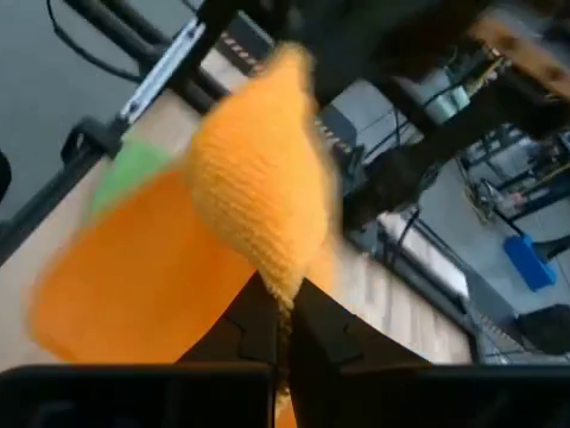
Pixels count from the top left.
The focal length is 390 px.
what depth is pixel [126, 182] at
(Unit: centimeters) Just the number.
38.4
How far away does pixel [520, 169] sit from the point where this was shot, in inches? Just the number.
178.6
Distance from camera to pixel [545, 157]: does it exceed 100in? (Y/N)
Y.
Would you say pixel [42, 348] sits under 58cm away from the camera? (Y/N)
Y.
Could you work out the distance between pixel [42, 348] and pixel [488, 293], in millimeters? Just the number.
3663
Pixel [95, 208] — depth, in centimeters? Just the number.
36.0
